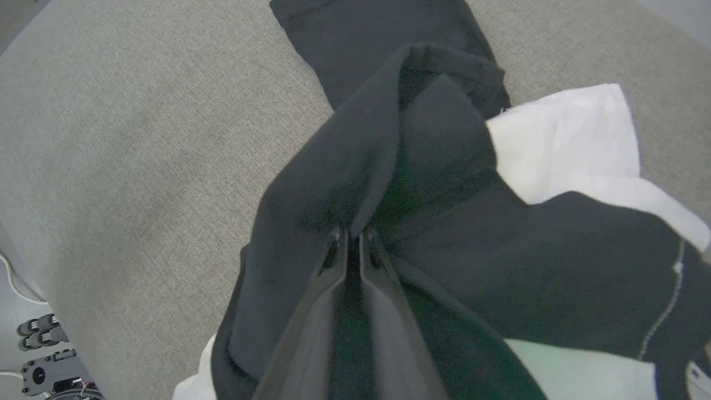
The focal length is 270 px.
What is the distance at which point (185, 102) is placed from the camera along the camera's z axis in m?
0.181

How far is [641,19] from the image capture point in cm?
19.1

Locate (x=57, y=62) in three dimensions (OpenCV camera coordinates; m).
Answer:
(-0.249, -0.115, 0.216)

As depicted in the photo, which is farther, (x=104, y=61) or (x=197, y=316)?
(x=104, y=61)

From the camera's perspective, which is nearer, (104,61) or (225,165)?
(225,165)

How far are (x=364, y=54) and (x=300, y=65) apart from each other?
4.3 centimetres

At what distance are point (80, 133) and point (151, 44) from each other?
0.083m

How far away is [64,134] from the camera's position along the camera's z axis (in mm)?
196

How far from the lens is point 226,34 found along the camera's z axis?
0.629ft

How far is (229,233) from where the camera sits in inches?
6.16

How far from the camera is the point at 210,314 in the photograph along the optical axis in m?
0.151

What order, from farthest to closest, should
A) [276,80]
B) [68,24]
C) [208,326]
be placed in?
[68,24] > [276,80] > [208,326]

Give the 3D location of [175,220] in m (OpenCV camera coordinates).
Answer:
(-0.107, 0.013, 0.164)

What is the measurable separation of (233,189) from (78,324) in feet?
0.439

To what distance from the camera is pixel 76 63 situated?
0.692ft

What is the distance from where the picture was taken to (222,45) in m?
0.190

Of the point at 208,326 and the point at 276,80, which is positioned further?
the point at 276,80

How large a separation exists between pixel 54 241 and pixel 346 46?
241 millimetres

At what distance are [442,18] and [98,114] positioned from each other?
0.253m

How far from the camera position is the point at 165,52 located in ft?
0.640

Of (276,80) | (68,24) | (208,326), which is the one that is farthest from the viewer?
(68,24)

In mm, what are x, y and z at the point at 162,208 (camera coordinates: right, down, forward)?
(-118, 6, 167)
